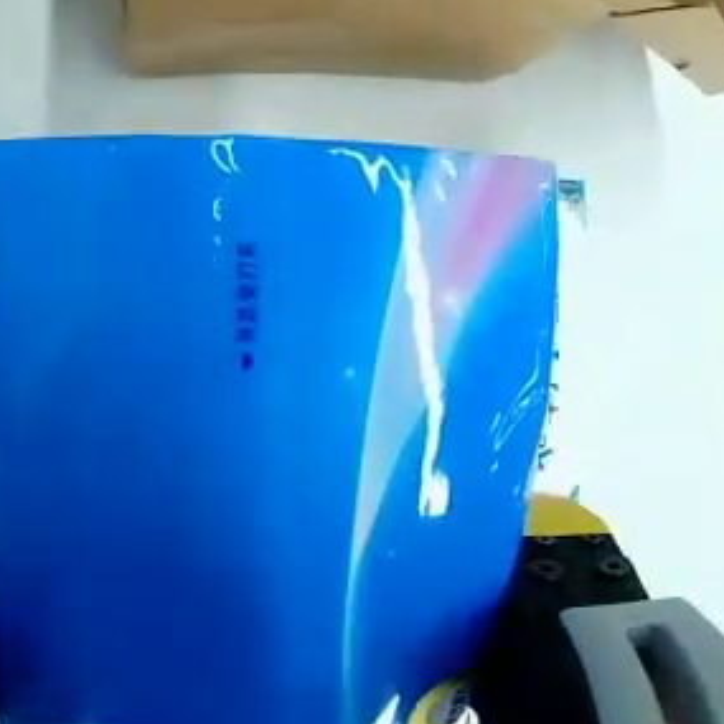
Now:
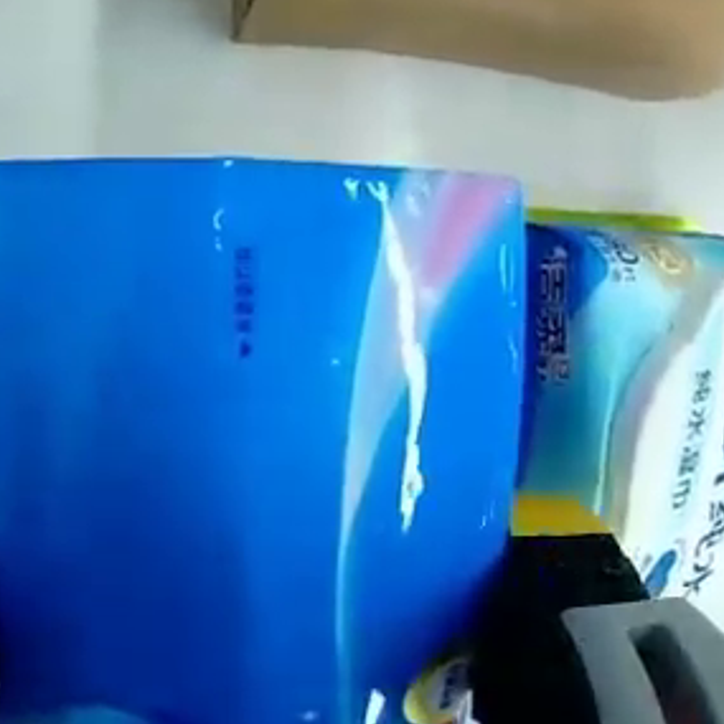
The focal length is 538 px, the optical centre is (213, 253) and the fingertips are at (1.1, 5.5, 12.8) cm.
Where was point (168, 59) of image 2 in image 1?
[91, 94]
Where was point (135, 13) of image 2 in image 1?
[68, 62]
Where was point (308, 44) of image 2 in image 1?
[191, 74]
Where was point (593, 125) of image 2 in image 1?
[445, 107]
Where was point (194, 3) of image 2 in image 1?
[107, 50]
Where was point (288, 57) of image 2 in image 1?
[177, 86]
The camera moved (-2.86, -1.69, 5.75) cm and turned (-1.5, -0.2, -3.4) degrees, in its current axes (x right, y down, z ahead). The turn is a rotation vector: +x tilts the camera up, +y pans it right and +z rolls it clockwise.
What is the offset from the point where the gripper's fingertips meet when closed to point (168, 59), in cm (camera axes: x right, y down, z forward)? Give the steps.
Same point in image 1: (91, 94)
Lens distortion: too large to triangulate
Depth by eye: about 13.4 cm
Right of the camera: about -1.2 cm
Down from the camera: about -5.1 cm
From the fingertips = (right, down, depth) - fingertips = (-1.2, -5.1, 13.4) - (1.1, 5.5, 12.8) = (-2.3, -10.6, 0.6) cm
Between the fingers? no
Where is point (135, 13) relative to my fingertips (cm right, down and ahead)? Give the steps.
Same point in image 1: (68, 62)
Lens distortion: too large to triangulate
Depth by eye: about 13.4 cm
Right of the camera: about -2.1 cm
Down from the camera: about -6.5 cm
From the fingertips = (right, down, depth) - fingertips = (-2.1, -6.5, 13.4) - (1.1, 5.5, 12.8) = (-3.2, -12.0, 0.6) cm
Between the fingers? no
